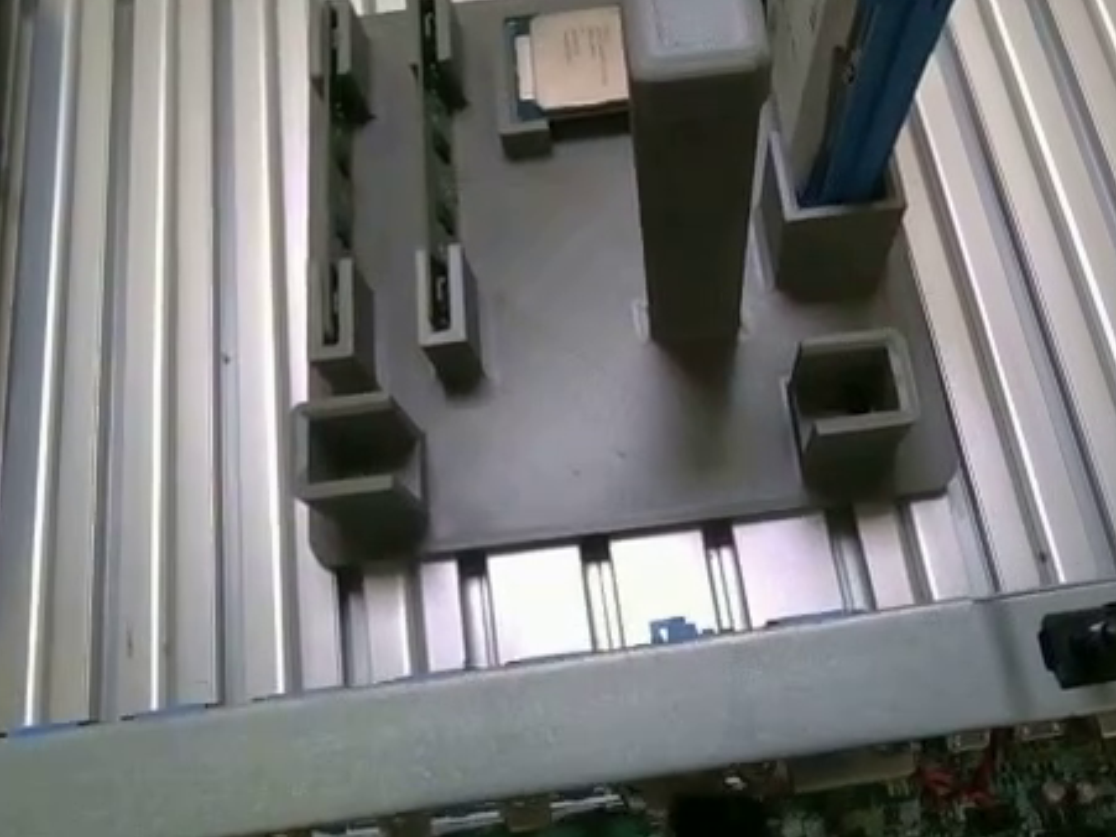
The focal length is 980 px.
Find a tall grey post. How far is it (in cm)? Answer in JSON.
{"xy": [689, 23], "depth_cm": 19.7}
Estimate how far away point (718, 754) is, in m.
0.124
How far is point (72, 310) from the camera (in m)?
0.349
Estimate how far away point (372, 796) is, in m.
0.124
